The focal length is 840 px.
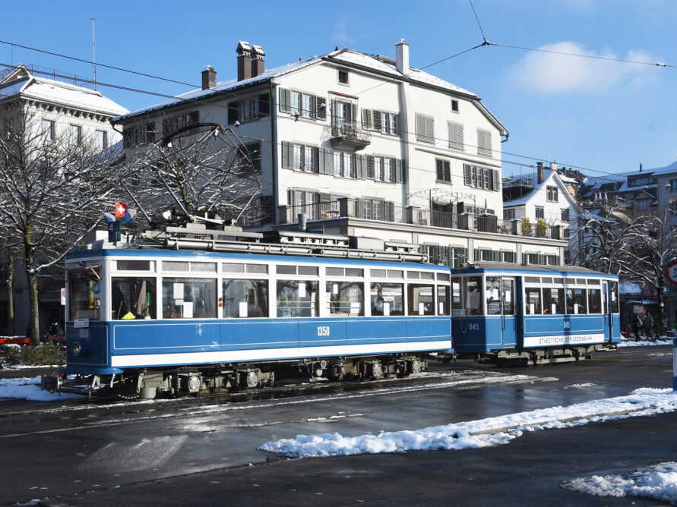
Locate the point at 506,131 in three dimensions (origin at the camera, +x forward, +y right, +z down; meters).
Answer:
(53.91, 10.75, -7.80)

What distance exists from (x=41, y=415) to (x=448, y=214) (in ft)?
107

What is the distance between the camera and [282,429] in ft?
38.7

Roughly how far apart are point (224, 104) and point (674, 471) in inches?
1445

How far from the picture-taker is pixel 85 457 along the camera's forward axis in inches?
380

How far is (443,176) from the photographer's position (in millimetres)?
48147

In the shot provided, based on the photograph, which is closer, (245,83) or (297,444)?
(297,444)

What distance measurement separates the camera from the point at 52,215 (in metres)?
30.8

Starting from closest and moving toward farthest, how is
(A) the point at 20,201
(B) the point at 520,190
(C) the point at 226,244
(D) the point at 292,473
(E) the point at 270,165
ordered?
1. (D) the point at 292,473
2. (C) the point at 226,244
3. (A) the point at 20,201
4. (E) the point at 270,165
5. (B) the point at 520,190

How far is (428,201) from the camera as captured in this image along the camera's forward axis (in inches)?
1837

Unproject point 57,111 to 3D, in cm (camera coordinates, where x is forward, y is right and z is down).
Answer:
(5235, -1755, -890)

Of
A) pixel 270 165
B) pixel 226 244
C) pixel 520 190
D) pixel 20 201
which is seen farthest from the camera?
pixel 520 190

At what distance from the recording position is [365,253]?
789 inches

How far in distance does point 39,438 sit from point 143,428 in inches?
56.4

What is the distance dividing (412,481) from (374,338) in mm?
11887

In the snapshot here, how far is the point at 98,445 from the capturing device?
10.5m

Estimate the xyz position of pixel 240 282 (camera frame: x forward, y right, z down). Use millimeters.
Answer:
(16999, -1984, 592)

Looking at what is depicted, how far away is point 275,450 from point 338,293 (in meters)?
9.43

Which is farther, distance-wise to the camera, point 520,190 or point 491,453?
point 520,190

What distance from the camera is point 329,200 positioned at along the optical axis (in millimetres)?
42216

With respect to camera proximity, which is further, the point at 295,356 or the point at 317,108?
the point at 317,108

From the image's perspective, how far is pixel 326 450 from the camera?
31.8 feet

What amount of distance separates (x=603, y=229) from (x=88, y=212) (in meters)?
33.8
